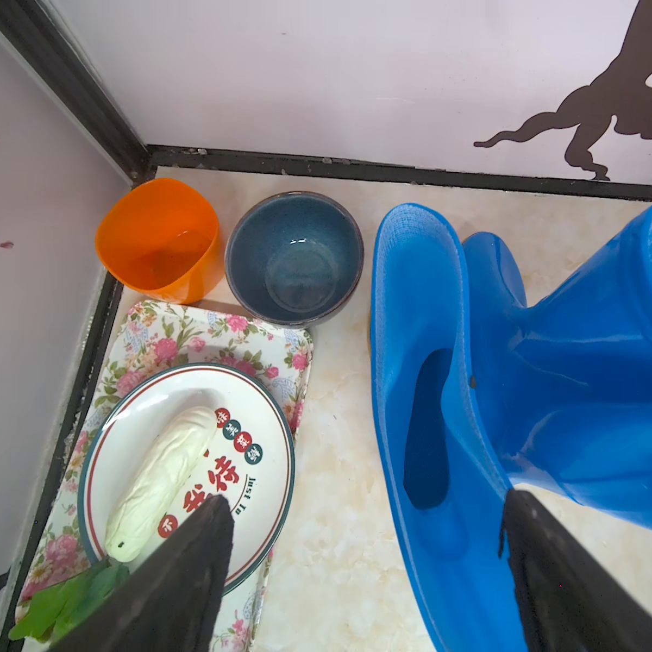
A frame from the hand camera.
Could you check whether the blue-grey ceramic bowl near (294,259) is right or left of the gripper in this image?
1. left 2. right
1.

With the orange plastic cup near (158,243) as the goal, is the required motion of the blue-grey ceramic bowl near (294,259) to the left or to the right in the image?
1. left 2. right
1.

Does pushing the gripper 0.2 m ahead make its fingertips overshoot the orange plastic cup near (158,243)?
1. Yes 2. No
2.

